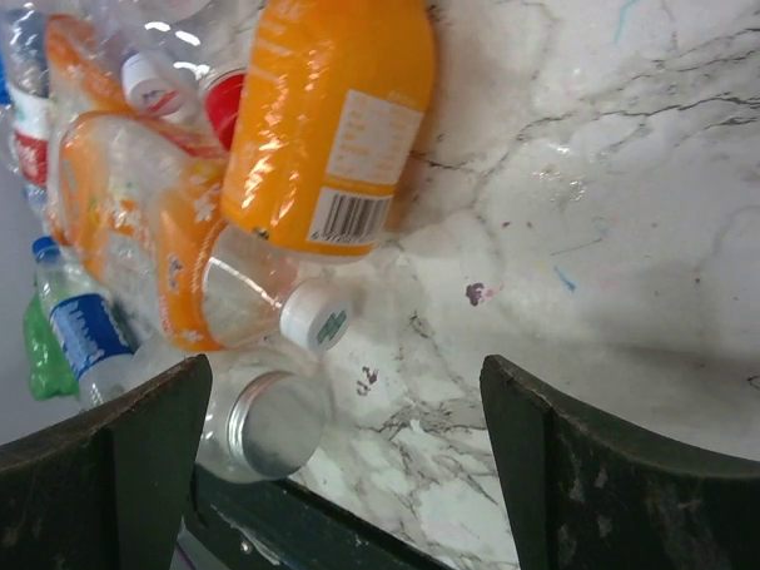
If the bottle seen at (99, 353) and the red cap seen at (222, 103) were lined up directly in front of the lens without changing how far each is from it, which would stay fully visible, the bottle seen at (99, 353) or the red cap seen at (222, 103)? the red cap
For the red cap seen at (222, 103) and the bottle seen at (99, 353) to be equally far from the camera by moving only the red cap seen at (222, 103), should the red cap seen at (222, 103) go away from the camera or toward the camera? away from the camera
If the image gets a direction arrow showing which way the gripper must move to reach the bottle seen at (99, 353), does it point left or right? left
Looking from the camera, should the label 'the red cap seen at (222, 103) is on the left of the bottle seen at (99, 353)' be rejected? yes
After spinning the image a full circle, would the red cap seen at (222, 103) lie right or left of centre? left
